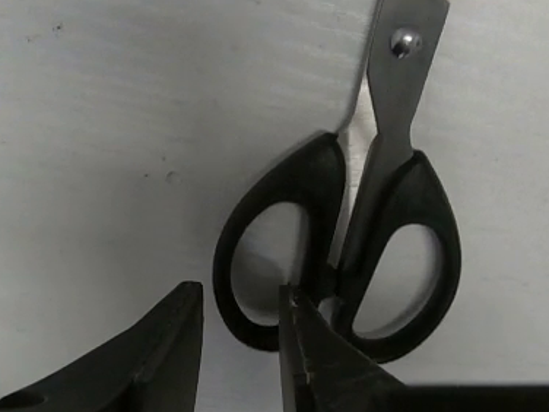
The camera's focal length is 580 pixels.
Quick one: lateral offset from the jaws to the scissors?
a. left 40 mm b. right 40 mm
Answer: b. right 40 mm
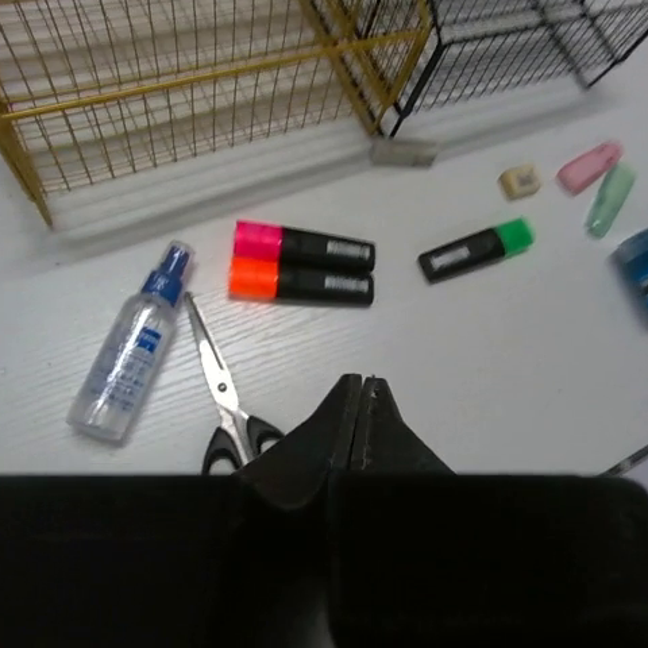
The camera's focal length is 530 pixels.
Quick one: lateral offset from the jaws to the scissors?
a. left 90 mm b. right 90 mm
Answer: a. left 90 mm
